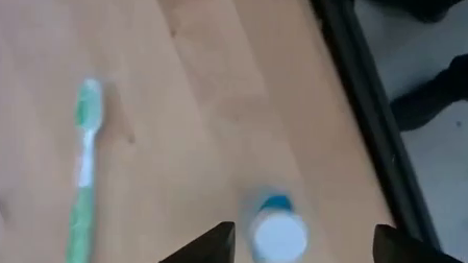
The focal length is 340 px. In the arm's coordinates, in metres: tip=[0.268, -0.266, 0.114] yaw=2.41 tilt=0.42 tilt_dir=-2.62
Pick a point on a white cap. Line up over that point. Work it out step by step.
White cap: pixel (279, 231)
Where the gripper would land: (286, 228)
Offset right in the image ≈ -0.003 m
Offset up in the image ≈ -0.001 m
Image right, in the arm's axes = (cos(yaw), sin(yaw)) = (cos(2.41), sin(2.41)) = (-0.744, 0.668)
Image up, in the arm's axes = (-sin(yaw), cos(yaw)) = (-0.668, -0.744)
Move = offset right * image right + offset up * image up = -0.003 * (-0.744, 0.668) + (-0.001) * (-0.668, -0.744) = (0.003, -0.001) m
Goal = tip + move = (0.268, -0.266) + (0.003, -0.001) = (0.271, -0.267) m
Length of the move = sqrt(0.003^2 + (-0.001)^2) = 0.003 m
Lined up already (within 0.02 m)? 0.003 < 0.02, so yes
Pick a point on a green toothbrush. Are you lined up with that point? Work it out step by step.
Green toothbrush: pixel (89, 114)
Where the gripper would land: (286, 228)
Offset right in the image ≈ -0.108 m
Offset up in the image ≈ 0.063 m
Image right, in the arm's axes = (cos(yaw), sin(yaw)) = (cos(2.41), sin(2.41)) = (-0.744, 0.668)
Image up, in the arm's axes = (-sin(yaw), cos(yaw)) = (-0.668, -0.744)
Move = offset right * image right + offset up * image up = -0.108 * (-0.744, 0.668) + 0.063 * (-0.668, -0.744) = (0.038, -0.119) m
Goal = tip + move = (0.268, -0.266) + (0.038, -0.119) = (0.306, -0.385) m
Length of the move = sqrt(0.038^2 + (-0.119)^2) = 0.125 m
Lined up (within 0.02 m)? 0.125 >= 0.02, so no
